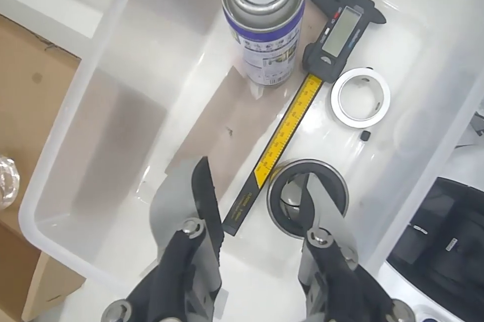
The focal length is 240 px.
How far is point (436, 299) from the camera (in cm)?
56.9
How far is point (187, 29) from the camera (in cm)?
18.3
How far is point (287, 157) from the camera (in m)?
0.22
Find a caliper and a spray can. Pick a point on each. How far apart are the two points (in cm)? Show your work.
Caliper: at (289, 113), depth: about 20.6 cm
Spray can: at (266, 30), depth: about 12.0 cm
Gap across the image: about 3.2 cm
Depth gap = 20.6 - 12.0 = 8.6 cm
Straight-line distance = sqrt(gap across the image^2 + depth gap^2) = sqrt(3.2^2 + 8.6^2) = 9.2 cm
